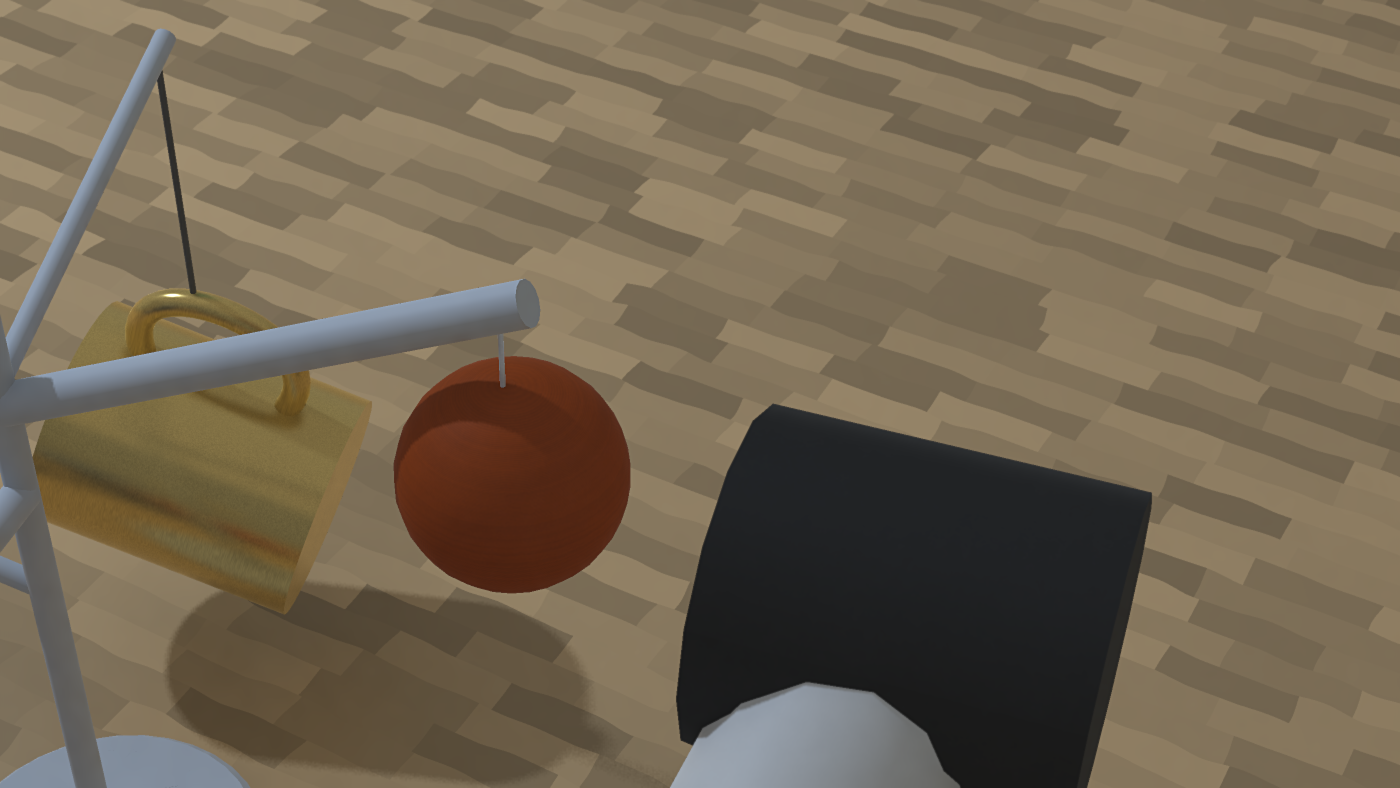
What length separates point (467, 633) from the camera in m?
0.91

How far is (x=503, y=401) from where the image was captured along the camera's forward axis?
2.039 ft

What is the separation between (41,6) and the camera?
1267mm

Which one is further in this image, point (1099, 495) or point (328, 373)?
point (328, 373)

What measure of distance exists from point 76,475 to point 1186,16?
72.1cm

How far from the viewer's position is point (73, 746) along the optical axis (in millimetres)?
766

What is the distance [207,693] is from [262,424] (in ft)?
0.41

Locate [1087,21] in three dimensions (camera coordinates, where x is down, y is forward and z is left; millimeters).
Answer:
(-207, 1278, -216)

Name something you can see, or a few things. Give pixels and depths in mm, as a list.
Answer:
- ball [512, 475]: 614 mm

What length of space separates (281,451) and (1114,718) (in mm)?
333

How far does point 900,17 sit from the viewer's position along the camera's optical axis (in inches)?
50.26

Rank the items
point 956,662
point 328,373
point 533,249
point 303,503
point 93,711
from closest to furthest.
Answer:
point 956,662 → point 303,503 → point 93,711 → point 328,373 → point 533,249

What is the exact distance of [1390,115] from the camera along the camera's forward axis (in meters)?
1.21

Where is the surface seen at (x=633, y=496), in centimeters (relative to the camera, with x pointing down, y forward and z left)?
(4.4, 97.5, 2.8)

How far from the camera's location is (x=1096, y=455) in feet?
3.28

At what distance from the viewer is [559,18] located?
1268mm

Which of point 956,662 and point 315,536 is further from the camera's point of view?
point 315,536

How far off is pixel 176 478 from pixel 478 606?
15.5cm
